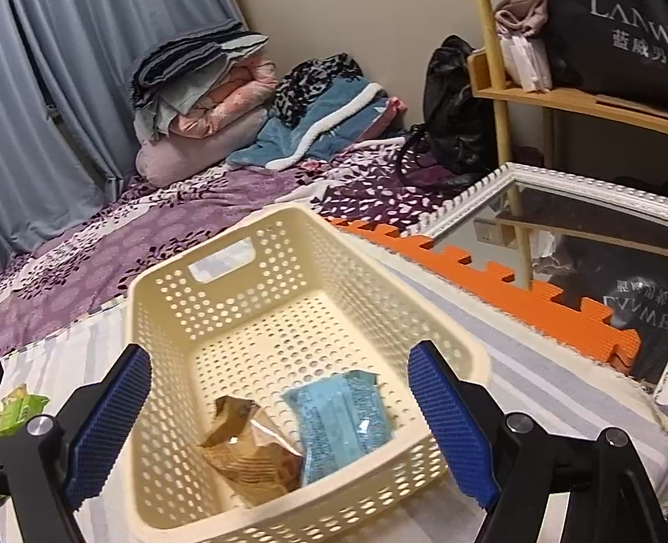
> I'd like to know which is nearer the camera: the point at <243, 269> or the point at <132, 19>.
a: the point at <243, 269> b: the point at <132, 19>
a
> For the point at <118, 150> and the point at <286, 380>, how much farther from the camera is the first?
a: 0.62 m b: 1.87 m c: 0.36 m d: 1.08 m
d
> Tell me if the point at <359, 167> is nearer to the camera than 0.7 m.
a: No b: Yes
a
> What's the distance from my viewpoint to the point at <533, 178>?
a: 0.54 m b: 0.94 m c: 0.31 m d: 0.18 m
a
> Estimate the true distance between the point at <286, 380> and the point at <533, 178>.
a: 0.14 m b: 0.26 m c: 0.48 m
c
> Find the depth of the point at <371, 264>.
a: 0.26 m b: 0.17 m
a
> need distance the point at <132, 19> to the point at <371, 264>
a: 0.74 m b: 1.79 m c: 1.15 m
b
